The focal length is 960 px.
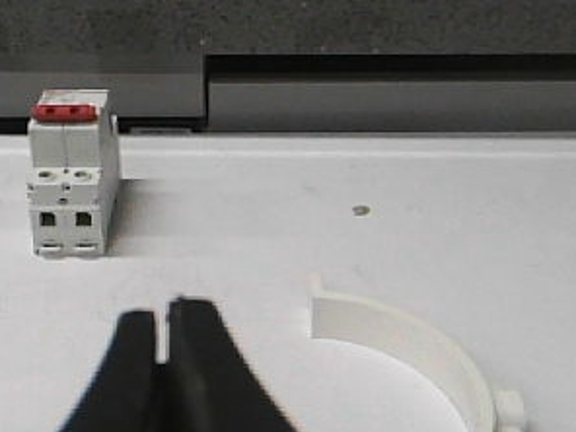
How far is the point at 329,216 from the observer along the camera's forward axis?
512 millimetres

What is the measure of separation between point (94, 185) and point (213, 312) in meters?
0.350

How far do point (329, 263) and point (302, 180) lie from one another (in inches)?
3.19

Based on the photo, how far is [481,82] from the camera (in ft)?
1.913

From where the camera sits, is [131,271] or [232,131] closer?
[131,271]

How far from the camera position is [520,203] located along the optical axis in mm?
528

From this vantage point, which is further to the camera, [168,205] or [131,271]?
[168,205]

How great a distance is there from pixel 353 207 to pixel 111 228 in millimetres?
128

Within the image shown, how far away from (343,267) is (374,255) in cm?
1.9

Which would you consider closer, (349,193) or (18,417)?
(18,417)

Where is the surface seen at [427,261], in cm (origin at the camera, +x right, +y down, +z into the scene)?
(6.6, 2.1, 47.9)

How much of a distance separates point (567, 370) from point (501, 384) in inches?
1.14

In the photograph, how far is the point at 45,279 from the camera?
1.494ft

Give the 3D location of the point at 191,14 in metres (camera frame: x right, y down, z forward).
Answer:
(-0.054, -0.114, 0.532)

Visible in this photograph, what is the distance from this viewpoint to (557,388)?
1.335ft

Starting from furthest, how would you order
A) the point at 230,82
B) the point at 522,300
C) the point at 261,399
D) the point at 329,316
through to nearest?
the point at 230,82, the point at 522,300, the point at 329,316, the point at 261,399

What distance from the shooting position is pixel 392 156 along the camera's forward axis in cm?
57.0

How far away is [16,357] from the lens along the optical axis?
406mm

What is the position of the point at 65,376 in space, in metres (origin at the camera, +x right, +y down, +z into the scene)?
(-0.092, 0.067, 0.397)

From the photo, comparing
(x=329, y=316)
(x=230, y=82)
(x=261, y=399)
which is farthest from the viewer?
(x=230, y=82)

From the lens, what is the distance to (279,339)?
42.5cm

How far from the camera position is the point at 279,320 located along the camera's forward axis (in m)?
0.436

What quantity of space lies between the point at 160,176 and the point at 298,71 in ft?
0.361
